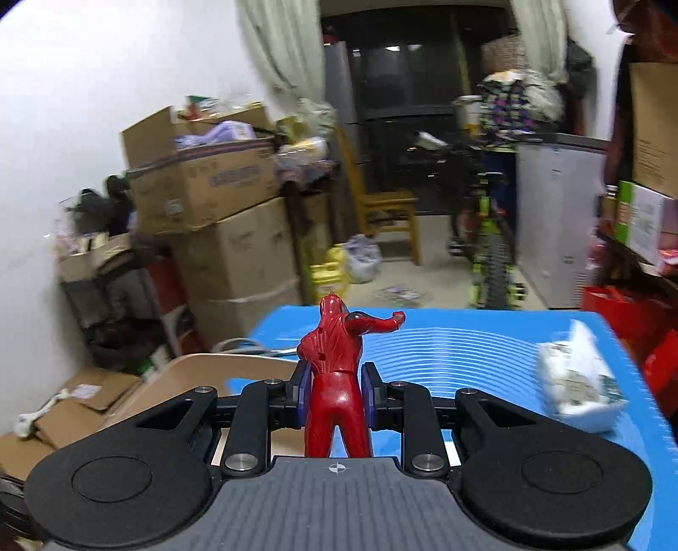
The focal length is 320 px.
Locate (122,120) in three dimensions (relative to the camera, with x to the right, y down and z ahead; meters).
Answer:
(-0.997, -0.815, 1.017)

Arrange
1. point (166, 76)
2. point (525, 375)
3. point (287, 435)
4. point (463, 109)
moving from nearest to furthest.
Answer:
point (287, 435)
point (525, 375)
point (166, 76)
point (463, 109)

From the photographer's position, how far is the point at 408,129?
264.6 cm

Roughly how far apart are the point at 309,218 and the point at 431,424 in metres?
1.478

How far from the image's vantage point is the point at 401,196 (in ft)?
6.239

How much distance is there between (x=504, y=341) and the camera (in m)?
0.462

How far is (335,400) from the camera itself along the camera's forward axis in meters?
0.112

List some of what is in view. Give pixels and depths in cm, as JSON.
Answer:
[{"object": "mat", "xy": [466, 348], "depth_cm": 46.5}]

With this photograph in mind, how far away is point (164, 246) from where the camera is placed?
0.988 metres

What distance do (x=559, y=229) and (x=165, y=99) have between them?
2.023m

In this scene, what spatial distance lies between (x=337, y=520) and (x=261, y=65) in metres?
2.170

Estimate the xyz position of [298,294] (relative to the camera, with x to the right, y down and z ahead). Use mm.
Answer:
(-179, -19, 1338)

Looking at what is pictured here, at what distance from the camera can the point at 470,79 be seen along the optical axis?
224.6 cm

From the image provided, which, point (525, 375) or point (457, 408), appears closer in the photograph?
point (457, 408)

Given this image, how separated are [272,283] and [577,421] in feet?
3.378

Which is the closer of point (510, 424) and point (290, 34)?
point (510, 424)

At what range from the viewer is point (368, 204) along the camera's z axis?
1.856m

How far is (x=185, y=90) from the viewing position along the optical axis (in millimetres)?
1346
